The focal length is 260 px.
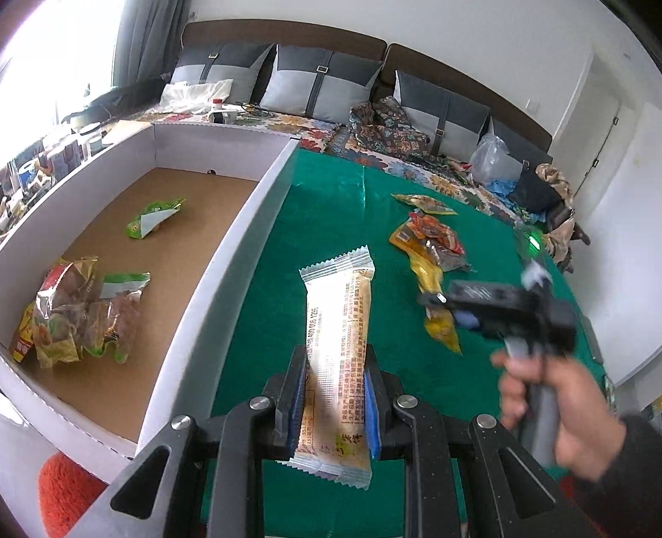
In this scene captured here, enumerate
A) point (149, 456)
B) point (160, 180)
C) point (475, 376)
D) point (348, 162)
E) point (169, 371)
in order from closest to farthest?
1. point (149, 456)
2. point (169, 371)
3. point (475, 376)
4. point (160, 180)
5. point (348, 162)

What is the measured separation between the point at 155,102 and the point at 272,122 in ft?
2.86

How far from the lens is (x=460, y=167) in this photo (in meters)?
1.16

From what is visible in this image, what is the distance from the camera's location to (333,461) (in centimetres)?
8.6

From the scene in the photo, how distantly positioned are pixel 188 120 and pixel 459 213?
111.2cm

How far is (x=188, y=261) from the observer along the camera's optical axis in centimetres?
29.0

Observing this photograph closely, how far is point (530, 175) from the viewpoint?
1.16 metres

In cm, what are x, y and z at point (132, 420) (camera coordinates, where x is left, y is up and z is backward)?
(17.6, -12.9, -14.9)

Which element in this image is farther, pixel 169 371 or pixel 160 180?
pixel 160 180

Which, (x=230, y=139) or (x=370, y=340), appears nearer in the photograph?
(x=370, y=340)

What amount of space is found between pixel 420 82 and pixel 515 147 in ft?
2.31

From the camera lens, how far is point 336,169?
23.40 inches

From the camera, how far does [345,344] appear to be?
4.41 inches

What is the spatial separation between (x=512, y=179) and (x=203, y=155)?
63.17 inches

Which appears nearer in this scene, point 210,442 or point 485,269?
point 210,442

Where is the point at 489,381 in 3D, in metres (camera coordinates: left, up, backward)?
(-0.217, -0.149, -0.284)

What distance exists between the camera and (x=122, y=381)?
6.64 inches

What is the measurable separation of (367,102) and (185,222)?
1234 mm

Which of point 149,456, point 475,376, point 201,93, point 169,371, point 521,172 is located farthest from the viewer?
point 521,172

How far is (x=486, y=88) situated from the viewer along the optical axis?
109.9cm

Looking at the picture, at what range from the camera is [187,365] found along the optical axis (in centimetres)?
12.1

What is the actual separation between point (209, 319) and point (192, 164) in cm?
41.7

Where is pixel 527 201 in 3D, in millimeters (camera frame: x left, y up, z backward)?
(-1117, 403, -1143)
